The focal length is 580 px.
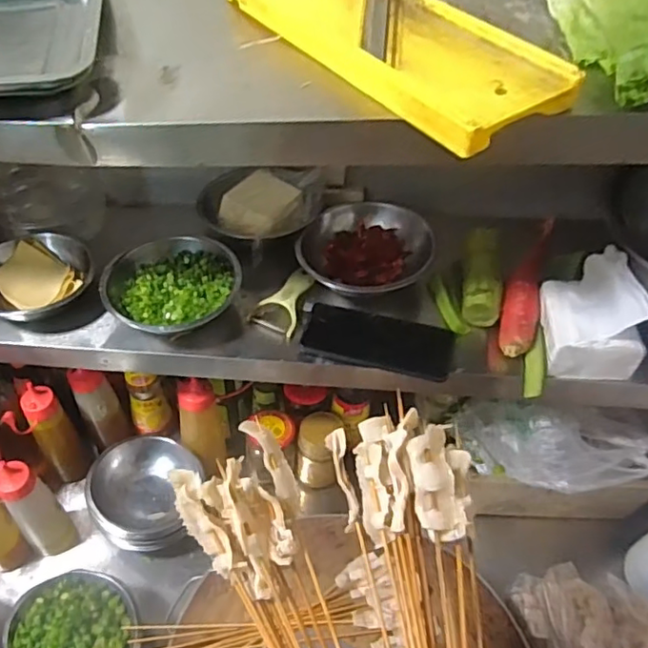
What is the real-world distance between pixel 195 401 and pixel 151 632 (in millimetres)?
310

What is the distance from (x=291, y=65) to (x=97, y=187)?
1.439 feet

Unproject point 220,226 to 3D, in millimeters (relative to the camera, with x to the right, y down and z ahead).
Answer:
(-149, -126, 815)

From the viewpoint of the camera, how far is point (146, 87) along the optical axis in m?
0.547

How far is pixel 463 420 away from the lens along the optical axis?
85.5 cm

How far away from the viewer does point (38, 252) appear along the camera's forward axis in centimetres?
76.0

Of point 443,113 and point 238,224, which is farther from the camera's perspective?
point 238,224

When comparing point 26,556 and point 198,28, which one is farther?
point 26,556

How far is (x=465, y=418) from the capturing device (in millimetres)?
851

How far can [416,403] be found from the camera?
0.898 meters

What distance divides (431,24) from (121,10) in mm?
332

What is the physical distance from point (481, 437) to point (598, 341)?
22.9 centimetres

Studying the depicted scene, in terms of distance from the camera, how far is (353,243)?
812 mm

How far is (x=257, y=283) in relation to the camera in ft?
2.631

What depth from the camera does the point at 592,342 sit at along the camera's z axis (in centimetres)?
65.9

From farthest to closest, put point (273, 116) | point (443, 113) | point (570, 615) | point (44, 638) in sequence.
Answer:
1. point (570, 615)
2. point (44, 638)
3. point (273, 116)
4. point (443, 113)

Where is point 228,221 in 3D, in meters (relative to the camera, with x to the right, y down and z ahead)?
(-0.136, -0.130, 0.805)

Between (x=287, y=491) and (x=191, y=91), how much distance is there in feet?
1.230

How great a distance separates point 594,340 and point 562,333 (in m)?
0.030

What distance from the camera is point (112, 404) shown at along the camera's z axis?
0.849 metres

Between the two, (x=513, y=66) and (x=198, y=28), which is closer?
(x=513, y=66)

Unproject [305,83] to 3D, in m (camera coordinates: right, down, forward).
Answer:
(-0.024, -0.192, 0.531)

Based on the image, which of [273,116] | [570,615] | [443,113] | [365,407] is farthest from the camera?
[365,407]
